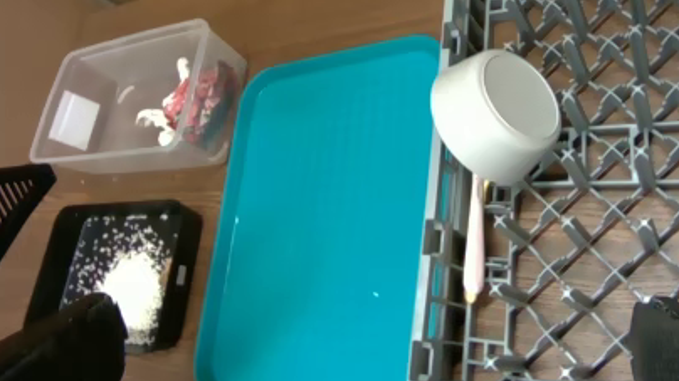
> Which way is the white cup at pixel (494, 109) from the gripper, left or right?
Right.
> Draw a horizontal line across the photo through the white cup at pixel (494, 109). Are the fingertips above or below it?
Below.
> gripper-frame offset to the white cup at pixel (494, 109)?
9.0 cm right / 9.6 cm down / 32.4 cm forward.
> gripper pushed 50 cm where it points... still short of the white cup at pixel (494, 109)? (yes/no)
No.
